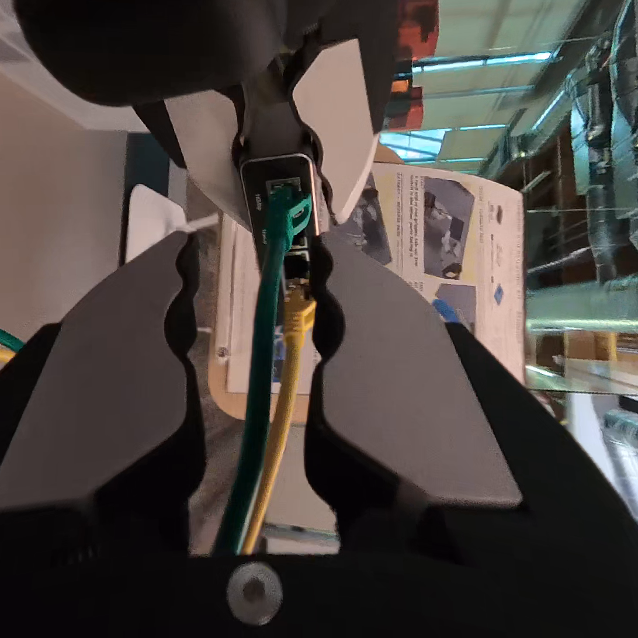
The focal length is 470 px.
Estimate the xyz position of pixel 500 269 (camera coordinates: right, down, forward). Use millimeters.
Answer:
(237, -72, 662)

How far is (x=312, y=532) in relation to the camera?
430.4 cm

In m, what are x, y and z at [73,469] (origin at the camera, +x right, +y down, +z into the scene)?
(-0.035, 0.021, 0.066)

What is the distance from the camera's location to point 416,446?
75 millimetres

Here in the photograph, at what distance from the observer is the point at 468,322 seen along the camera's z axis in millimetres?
617

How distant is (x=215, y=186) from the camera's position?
19.4 centimetres

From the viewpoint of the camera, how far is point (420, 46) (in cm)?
387.7

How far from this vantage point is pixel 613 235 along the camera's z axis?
165.38 inches

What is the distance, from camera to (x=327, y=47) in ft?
0.497

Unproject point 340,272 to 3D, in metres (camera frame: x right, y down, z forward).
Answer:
(0.004, -0.012, 0.111)

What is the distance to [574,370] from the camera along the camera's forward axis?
3.921 meters

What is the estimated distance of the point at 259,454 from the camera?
11.5 cm

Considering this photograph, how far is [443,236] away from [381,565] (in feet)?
1.903
